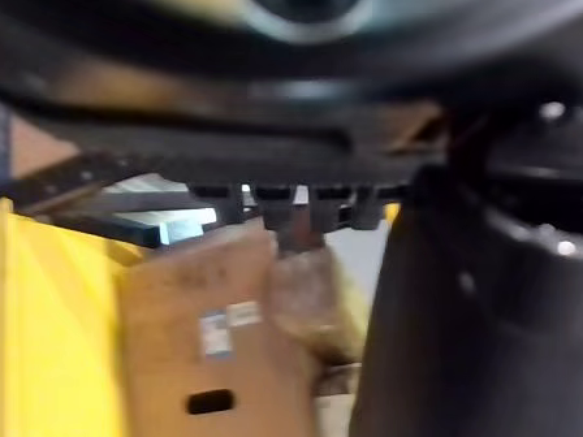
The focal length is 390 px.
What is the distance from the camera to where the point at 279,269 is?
1.676ft

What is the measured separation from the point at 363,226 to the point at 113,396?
63.2 cm

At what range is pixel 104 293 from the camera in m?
0.639

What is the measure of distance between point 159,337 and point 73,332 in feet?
0.402

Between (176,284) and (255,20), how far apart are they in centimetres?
57.0

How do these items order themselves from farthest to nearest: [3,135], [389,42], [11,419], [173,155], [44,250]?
[3,135] > [44,250] > [11,419] > [173,155] > [389,42]

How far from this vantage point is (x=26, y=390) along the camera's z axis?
488 millimetres

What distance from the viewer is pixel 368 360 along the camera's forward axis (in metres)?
0.075

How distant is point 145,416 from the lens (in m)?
0.580

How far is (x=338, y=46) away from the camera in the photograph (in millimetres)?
45

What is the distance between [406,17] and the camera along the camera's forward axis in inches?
1.65

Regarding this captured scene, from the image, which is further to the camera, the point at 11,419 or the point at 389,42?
the point at 11,419

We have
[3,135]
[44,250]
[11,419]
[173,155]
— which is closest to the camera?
[173,155]

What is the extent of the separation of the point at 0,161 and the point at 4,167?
0.023 m

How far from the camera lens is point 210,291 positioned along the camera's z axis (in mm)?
547

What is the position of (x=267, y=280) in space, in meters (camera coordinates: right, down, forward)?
(-0.032, 0.085, 0.514)

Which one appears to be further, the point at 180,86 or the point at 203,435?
the point at 203,435

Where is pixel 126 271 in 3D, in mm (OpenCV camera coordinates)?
(-266, 88, 631)

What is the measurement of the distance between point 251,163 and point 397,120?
0.027 m

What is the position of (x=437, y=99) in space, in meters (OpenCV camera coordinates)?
(0.017, -0.014, 0.047)

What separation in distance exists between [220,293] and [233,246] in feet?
0.225

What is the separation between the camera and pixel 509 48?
41 millimetres
